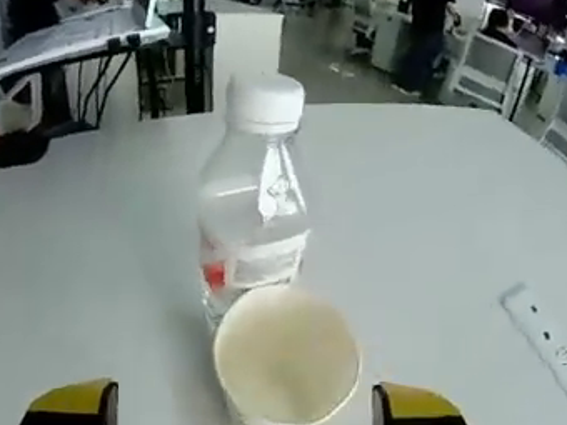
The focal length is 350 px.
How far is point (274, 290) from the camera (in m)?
0.180
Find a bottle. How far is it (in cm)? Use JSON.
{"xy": [252, 207], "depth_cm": 15.2}
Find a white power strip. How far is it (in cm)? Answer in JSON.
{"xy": [519, 302], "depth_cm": 26.8}
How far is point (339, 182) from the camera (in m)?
0.400
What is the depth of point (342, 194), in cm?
38.3
